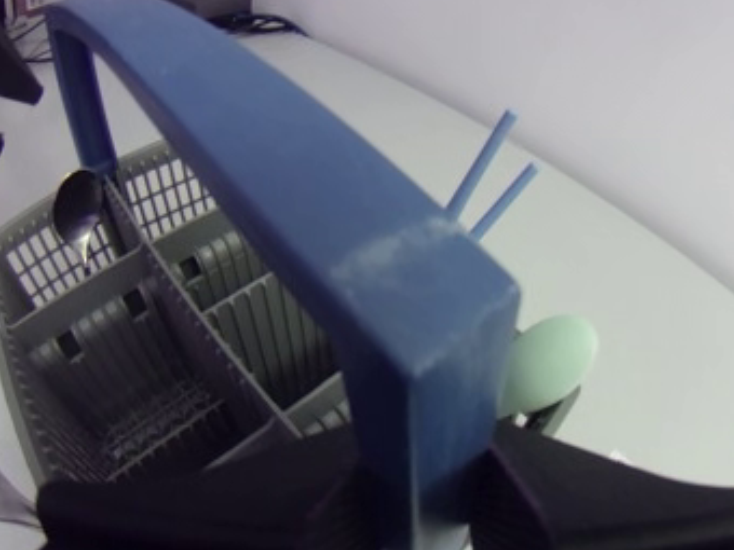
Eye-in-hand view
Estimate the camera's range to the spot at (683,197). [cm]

Around 41.5 centimeters.

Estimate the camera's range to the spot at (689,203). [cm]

Around 41.1 centimeters.

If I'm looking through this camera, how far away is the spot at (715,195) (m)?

Around 0.385 meters.

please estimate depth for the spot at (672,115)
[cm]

Around 39.1 centimeters.

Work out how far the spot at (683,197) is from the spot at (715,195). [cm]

Around 3.6 centimeters.

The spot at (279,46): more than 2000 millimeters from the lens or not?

No.

